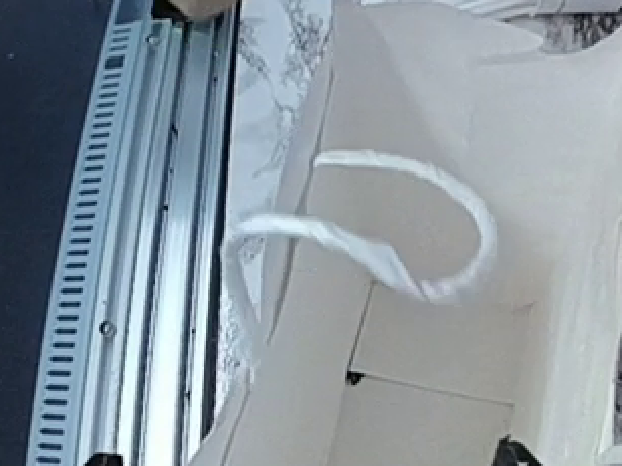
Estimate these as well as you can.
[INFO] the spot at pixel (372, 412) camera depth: 43 centimeters
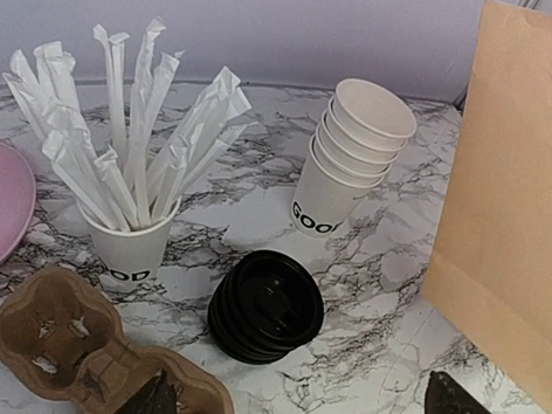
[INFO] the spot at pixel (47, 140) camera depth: 18 centimeters
